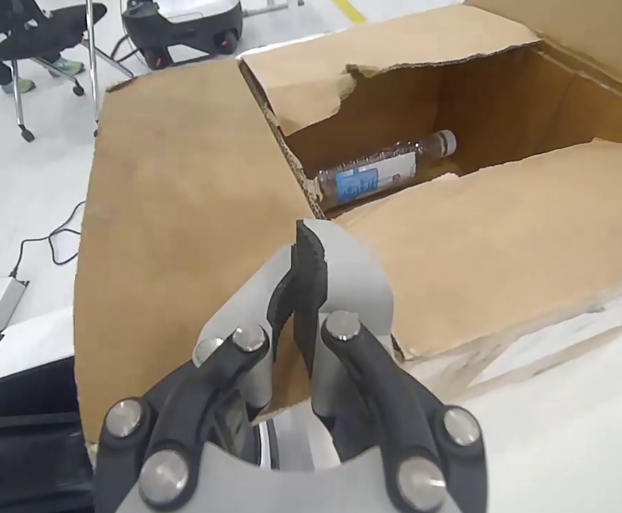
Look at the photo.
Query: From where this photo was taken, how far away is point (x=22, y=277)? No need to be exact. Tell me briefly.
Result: It's roughly 114cm from the lens.
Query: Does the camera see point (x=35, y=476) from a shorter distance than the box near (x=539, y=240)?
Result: no
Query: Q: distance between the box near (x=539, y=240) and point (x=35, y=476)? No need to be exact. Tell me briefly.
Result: About 70cm apart.
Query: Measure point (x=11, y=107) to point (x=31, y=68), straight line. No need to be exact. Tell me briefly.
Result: Estimated: 53cm.
